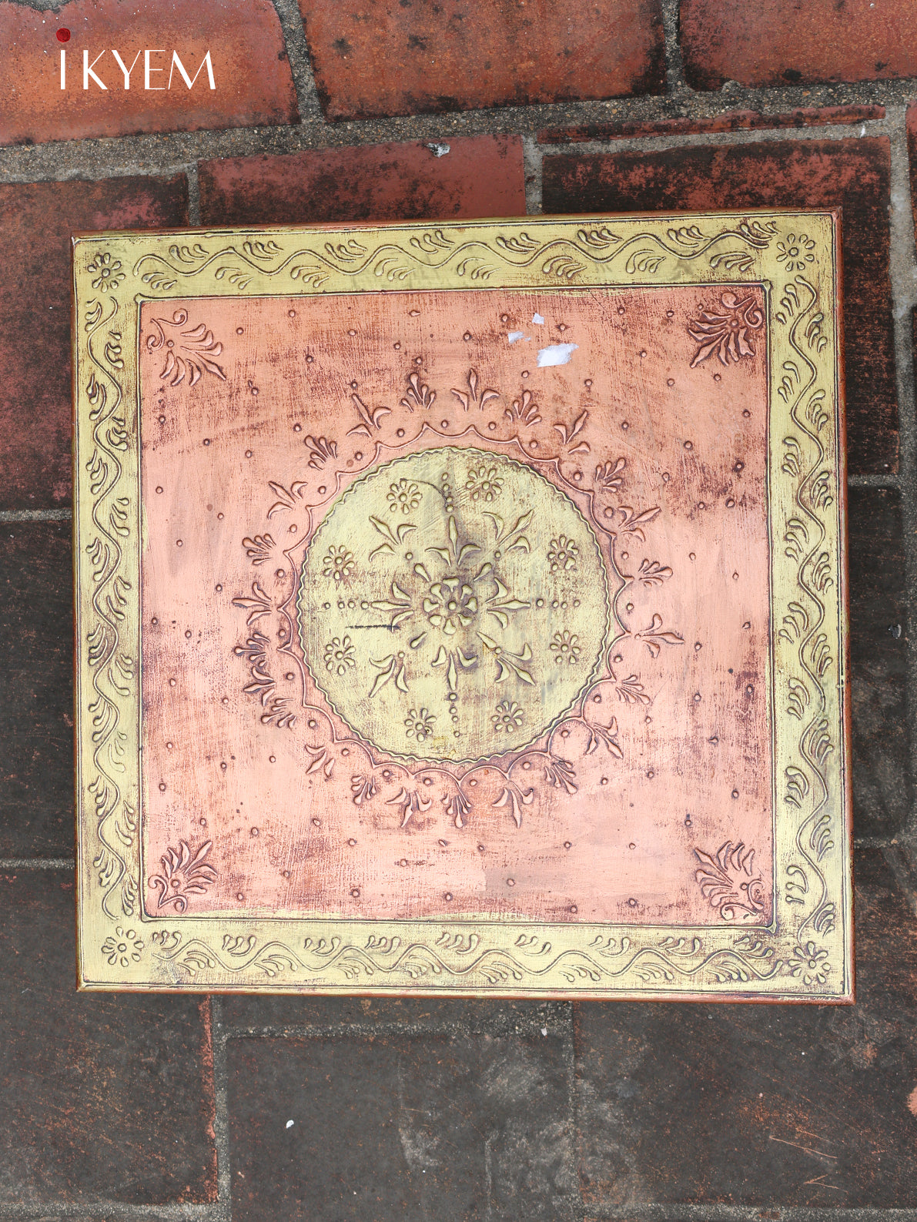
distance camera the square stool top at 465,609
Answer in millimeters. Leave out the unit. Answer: 338
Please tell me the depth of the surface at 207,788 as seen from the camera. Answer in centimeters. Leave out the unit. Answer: 34.9
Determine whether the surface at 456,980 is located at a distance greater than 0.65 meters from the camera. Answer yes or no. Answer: No.
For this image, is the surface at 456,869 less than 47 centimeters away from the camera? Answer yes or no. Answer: Yes.
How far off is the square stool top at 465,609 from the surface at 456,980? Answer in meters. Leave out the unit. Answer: 0.149
